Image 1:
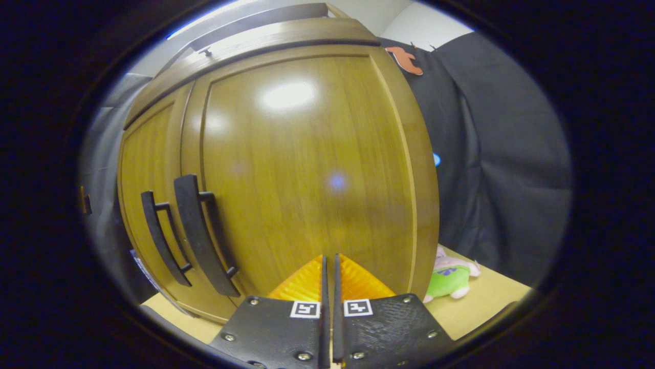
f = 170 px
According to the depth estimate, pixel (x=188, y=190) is 4.3 inches from the camera.
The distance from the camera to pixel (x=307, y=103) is 5.9 inches.
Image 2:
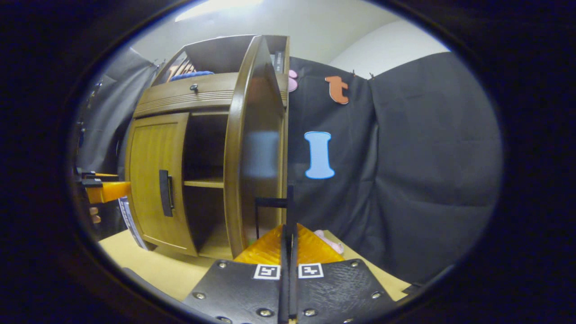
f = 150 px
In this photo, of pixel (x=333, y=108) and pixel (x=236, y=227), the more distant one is pixel (x=333, y=108).
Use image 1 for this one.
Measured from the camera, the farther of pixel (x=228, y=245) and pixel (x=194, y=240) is pixel (x=228, y=245).
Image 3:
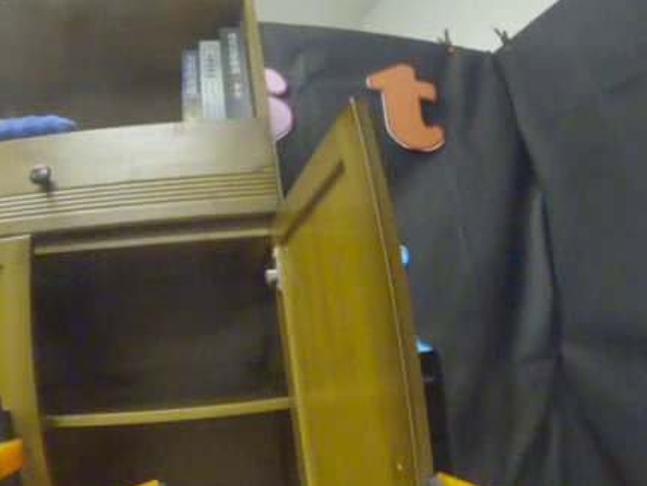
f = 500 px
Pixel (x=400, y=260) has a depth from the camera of 10.3 inches.
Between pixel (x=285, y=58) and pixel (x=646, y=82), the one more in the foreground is pixel (x=646, y=82).
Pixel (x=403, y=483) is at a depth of 9.9 inches.
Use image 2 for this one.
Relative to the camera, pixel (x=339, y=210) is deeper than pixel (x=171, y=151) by 19.3 inches.
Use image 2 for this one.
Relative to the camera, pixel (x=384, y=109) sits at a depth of 31.2 inches.
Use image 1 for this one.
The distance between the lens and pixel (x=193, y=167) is 5.8 inches.
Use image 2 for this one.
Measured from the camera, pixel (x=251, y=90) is 5.2 inches away.
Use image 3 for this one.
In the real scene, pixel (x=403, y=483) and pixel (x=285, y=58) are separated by 42.8 inches, point to point.
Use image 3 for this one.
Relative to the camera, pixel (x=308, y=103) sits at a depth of 41.7 inches.
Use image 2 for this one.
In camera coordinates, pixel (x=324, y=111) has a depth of 31.3 inches.
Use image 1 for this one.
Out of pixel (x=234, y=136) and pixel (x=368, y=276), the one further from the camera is pixel (x=234, y=136).
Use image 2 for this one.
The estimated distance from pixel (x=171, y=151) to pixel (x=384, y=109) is 46.5 inches.
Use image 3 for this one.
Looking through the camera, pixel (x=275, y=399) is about 20.3 inches away.
